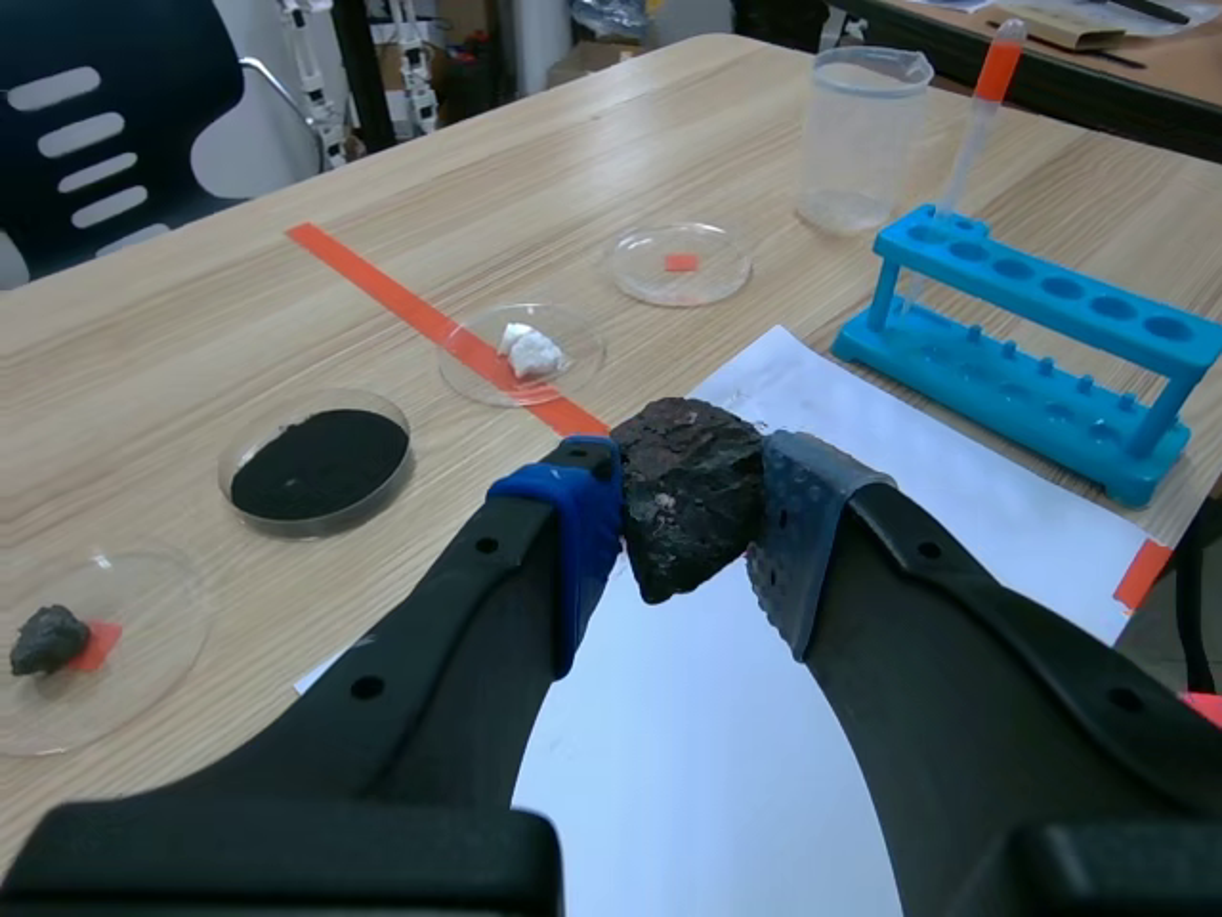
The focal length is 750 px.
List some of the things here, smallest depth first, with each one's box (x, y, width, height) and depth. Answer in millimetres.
1. white paper sheet: [514, 329, 630, 588]; 259 mm
2. clear petri dish: [0, 548, 212, 209]; 307 mm
3. blue test tube rack: [832, 204, 390, 302]; 337 mm
4. black powder: [231, 409, 178, 113]; 357 mm
5. clear petri dish: [218, 390, 194, 149]; 357 mm
6. white rock: [508, 327, 61, 53]; 398 mm
7. clear petri dish: [439, 304, 166, 103]; 412 mm
8. clear plastic beaker: [798, 46, 136, 189]; 444 mm
9. clear petri dish: [609, 222, 143, 86]; 479 mm
10. dark blue chair: [0, 0, 311, 279]; 968 mm

